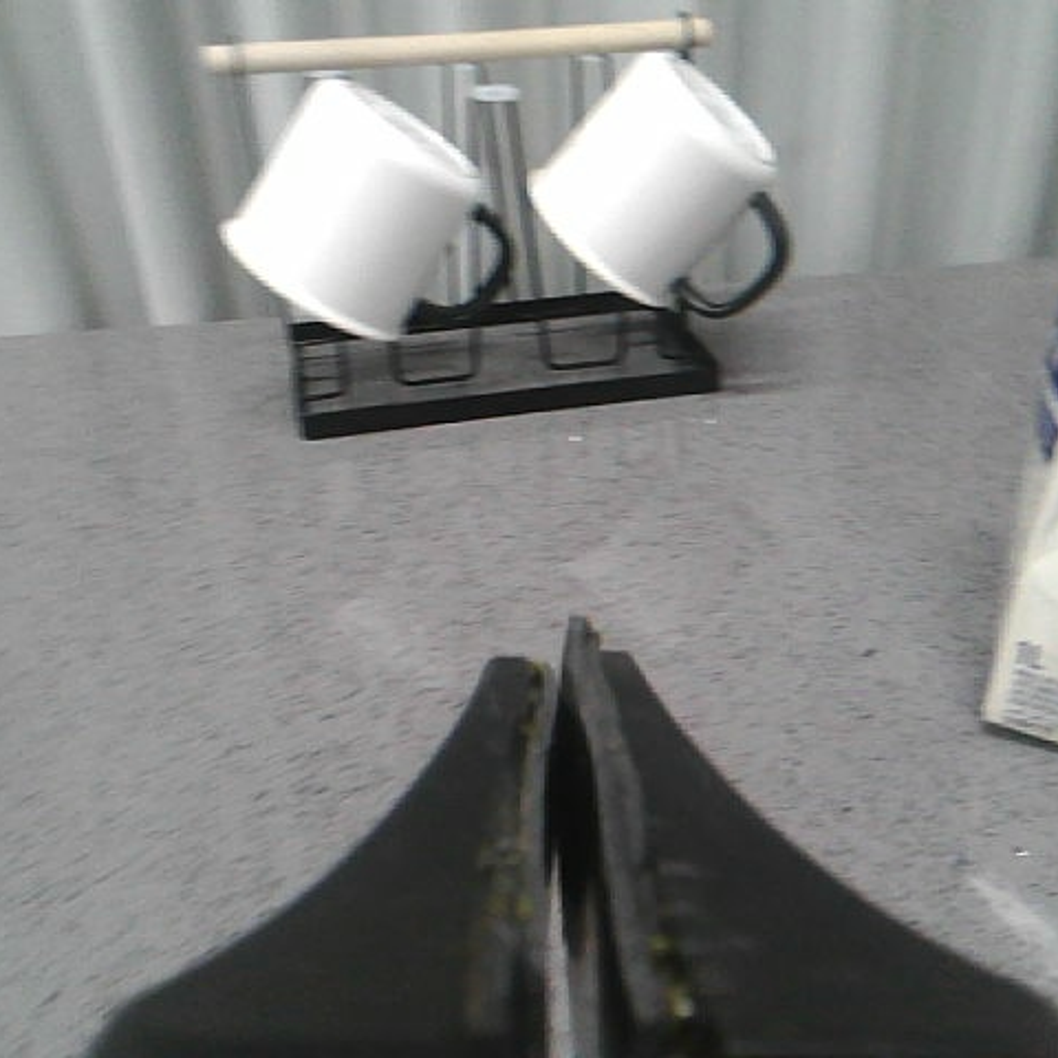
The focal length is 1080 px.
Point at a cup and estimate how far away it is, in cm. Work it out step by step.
Position in the image: (353, 210)
Edges: (269, 157), (491, 297)
Span in pixels = sqrt((491 - 269)^2 + (297 - 157)^2) = 262 px
True span ≈ 12.3 cm
Distance = focal length * true span / span in pixels = 1080 * 12.3 / 262 = 50.7 cm
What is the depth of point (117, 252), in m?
0.699
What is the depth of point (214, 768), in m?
0.351
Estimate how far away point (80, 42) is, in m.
0.625
